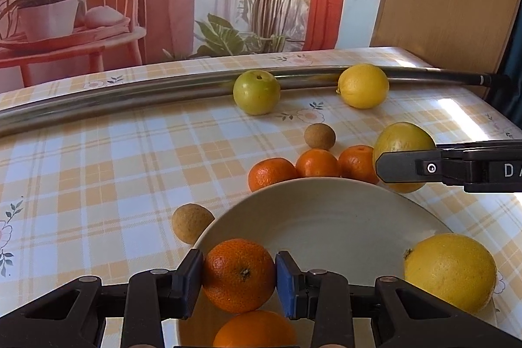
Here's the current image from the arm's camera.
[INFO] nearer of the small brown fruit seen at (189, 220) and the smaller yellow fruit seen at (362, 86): small brown fruit
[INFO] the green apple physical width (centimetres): 4.7
